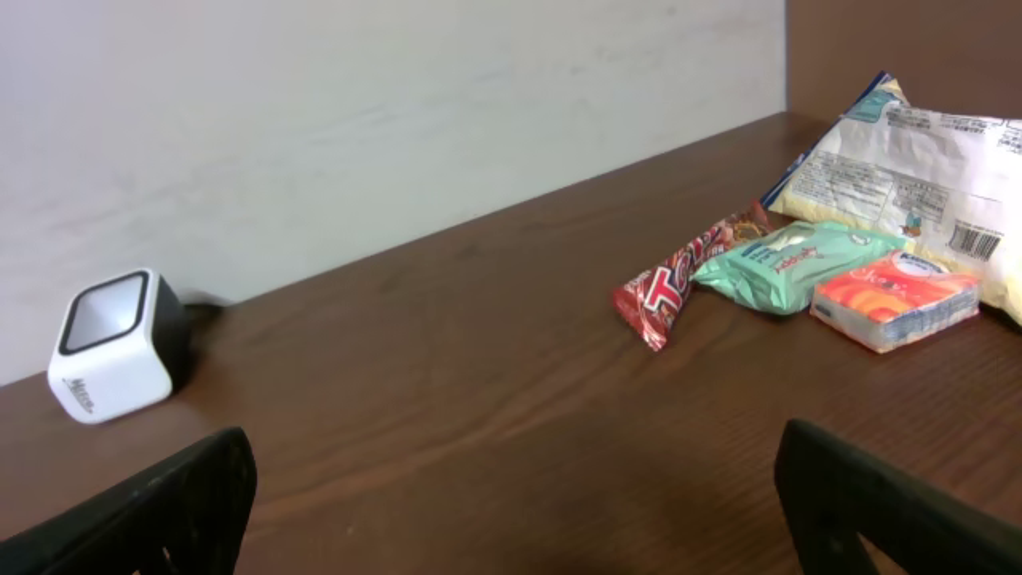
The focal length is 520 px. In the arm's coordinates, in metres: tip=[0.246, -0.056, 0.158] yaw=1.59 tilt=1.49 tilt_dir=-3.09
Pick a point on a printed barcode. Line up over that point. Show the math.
Printed barcode: at (974, 240)
Going straight down, the gripper lands: below the image
Error right in the image: about 0.249 m
Error up in the image: about 0.213 m
Image right, in the arm's axes = (cos(yaw), sin(yaw)) = (cos(1.59), sin(1.59)) = (-0.019, 1.000)
Image up, in the arm's axes = (-sin(yaw), cos(yaw)) = (-1.000, -0.019)
Move = error right * image right + error up * image up = 0.249 * (-0.019, 1.000) + 0.213 * (-1.000, -0.019) = (-0.218, 0.245) m
Target = tip + move = (0.246, -0.056) + (-0.218, 0.245) = (0.028, 0.189) m
Length of the move = sqrt((-0.218)^2 + 0.245^2) = 0.328 m
Lined up before moving (within 0.02 m)? 0.328 >= 0.02, so no
